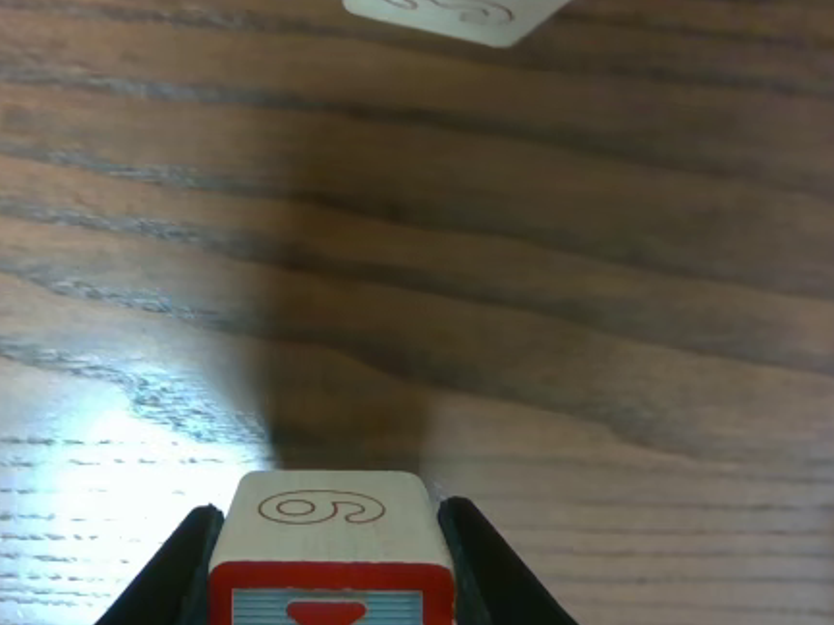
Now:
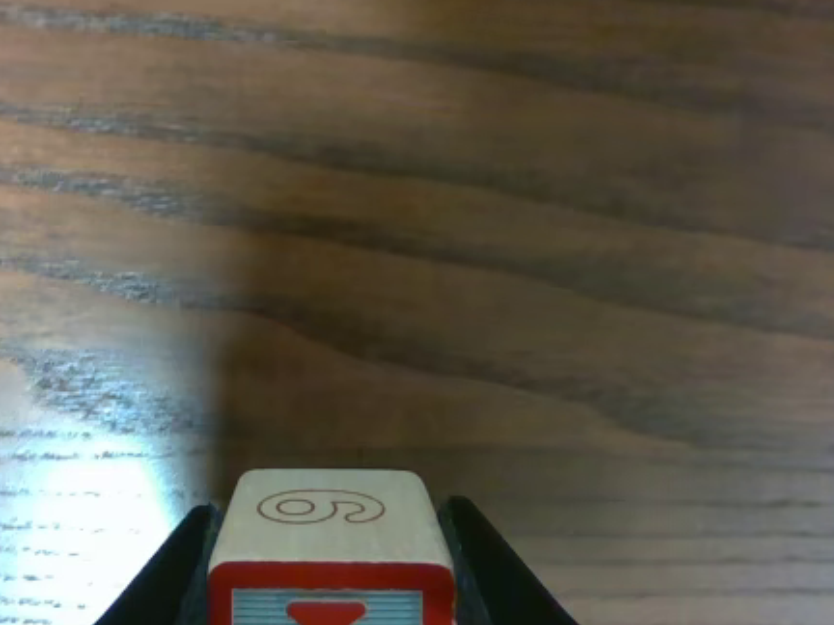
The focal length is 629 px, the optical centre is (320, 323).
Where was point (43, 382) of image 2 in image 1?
[138, 399]
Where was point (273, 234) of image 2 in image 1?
[338, 277]
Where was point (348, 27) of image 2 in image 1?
[409, 101]
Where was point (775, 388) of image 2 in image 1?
[762, 412]
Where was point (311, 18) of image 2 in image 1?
[377, 92]
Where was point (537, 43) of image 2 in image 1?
[573, 116]
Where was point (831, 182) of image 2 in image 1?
[821, 238]
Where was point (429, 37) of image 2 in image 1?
[479, 110]
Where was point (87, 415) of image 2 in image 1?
[176, 427]
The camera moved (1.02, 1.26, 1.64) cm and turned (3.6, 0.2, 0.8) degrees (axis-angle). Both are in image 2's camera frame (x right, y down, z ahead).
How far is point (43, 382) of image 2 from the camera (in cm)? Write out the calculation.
Match in image 1: (138, 399)
Lens distortion: small
With the camera's turn undone = (138, 399) rotated by (-3.6, -0.2, -0.8) degrees = (135, 442)
Disparity in x = 135 - 43 = 92 px
Pixels from centre = 135 - 320 = -185 px
Depth = (focal length * move right - pixels from centre * move ahead) / disparity = (629 * 1.02 - (-185) * 1.64) / 92 = (641.58 - (-303.4)) / 92 = 944.98 / 92 = 10.3 cm
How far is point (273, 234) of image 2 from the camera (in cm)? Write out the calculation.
Match in image 1: (338, 277)
Lens distortion: small
With the camera's turn undone = (338, 277) rotated by (-3.6, -0.2, -0.8) degrees = (335, 316)
Disparity in y = 316 - 234 = 82 px
Pixels from centre = 316 - 323 = -7 px
Depth = (focal length * move down - pixels from centre * move ahead) / disparity = (629 * 1.26 - (-7) * 1.64) / 82 = (792.54 - (-11.48)) / 82 = 804.02 / 82 = 9.8 cm
